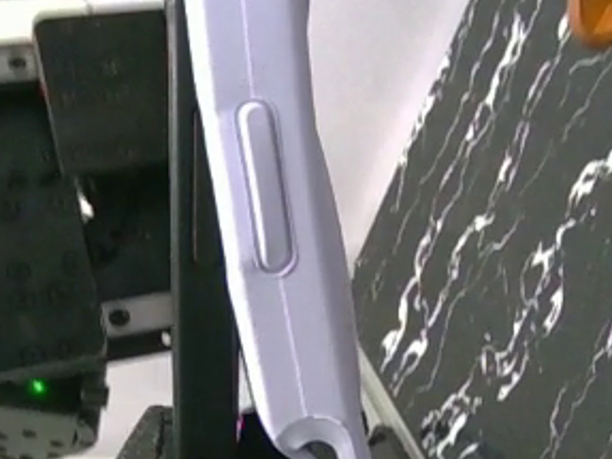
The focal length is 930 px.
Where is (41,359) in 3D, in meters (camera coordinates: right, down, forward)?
(-0.069, 0.034, 0.236)

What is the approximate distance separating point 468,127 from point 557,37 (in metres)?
0.102

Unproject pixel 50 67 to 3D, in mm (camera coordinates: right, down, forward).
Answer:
(-71, -44, 258)

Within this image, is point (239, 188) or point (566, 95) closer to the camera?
point (239, 188)

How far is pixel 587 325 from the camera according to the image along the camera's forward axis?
0.501m

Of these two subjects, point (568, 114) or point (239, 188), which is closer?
point (239, 188)

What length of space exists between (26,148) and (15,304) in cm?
4.6

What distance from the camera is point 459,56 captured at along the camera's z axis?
738 mm

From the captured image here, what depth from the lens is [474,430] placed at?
1.871ft

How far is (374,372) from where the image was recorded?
719 millimetres

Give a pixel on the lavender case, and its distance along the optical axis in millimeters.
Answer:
(263, 182), 109 millimeters

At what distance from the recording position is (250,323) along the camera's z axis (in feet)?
0.363

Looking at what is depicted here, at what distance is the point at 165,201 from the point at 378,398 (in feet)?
1.527

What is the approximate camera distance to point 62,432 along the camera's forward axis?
0.369 metres

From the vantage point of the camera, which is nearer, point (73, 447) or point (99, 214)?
point (99, 214)

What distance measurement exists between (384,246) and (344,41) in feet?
0.549

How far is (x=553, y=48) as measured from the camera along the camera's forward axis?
615 millimetres

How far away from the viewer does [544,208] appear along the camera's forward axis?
1.866 ft
